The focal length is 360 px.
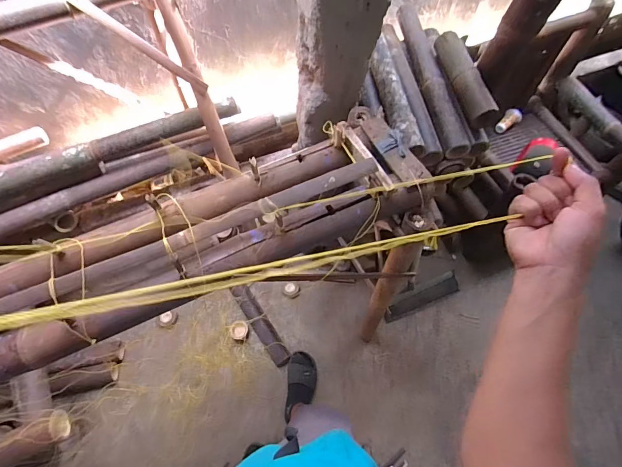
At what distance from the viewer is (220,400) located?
138.6 cm

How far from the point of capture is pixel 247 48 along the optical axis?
5.077 ft

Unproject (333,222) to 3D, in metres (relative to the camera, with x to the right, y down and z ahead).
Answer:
(0.040, -0.021, 0.677)

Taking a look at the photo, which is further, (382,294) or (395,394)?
(395,394)

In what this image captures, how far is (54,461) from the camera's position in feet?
4.138

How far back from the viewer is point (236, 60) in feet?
5.152

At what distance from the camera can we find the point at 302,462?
475mm

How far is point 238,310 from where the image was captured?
5.032 feet

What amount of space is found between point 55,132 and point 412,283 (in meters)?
1.666

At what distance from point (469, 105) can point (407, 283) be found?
82.1cm

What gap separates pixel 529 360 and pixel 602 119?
1675 millimetres

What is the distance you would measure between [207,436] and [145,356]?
0.398 meters

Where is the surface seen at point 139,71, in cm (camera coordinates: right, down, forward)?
(-69.6, -65.5, 143.6)

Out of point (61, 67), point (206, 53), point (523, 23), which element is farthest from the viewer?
point (206, 53)

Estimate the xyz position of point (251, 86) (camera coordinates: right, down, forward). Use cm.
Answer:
(-28.1, -69.1, 169.4)

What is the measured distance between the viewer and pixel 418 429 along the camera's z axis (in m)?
1.400

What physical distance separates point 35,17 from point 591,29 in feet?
6.038

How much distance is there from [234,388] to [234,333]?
205 millimetres

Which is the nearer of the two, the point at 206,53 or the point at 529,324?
the point at 529,324

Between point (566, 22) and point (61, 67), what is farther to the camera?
point (566, 22)

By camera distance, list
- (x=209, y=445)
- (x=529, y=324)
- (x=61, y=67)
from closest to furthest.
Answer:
1. (x=529, y=324)
2. (x=61, y=67)
3. (x=209, y=445)

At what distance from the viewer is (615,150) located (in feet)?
4.969

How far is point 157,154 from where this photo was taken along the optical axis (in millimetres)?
1246
